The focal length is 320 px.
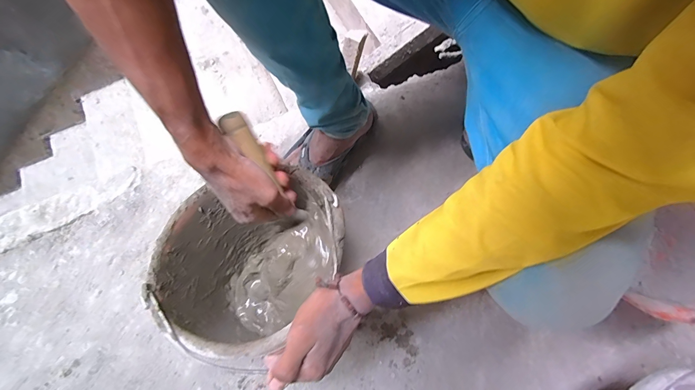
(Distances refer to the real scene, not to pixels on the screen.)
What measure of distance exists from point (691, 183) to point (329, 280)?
28.6cm

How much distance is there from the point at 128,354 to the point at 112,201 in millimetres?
253

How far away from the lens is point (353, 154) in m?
0.602

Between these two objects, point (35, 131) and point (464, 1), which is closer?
point (464, 1)

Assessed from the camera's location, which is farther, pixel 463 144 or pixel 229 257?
pixel 463 144

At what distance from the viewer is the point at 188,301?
0.411 m

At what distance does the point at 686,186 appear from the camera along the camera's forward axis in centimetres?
19.1

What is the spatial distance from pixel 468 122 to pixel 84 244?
0.630 m

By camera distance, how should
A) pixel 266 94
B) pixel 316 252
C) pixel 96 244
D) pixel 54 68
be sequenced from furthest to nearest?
1. pixel 54 68
2. pixel 266 94
3. pixel 96 244
4. pixel 316 252

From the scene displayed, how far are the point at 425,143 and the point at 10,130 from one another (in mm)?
1784

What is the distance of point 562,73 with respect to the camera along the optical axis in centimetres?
29.7

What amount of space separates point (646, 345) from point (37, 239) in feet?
3.205

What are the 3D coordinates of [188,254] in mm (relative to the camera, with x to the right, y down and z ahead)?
(-212, 80, 434)

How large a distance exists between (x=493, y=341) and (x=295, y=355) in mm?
353

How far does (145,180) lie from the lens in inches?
22.96

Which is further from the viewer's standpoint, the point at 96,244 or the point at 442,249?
the point at 96,244

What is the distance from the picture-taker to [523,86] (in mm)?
301

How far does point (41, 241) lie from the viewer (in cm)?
54.3

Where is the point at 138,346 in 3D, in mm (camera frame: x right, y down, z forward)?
(-323, 234, 501)

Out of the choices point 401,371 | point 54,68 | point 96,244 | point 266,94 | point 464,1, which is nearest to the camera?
point 464,1

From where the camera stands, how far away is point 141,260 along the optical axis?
1.787 ft

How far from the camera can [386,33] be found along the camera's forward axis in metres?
0.870

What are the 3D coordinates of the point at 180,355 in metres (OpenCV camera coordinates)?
(-0.255, 0.245, 0.495)
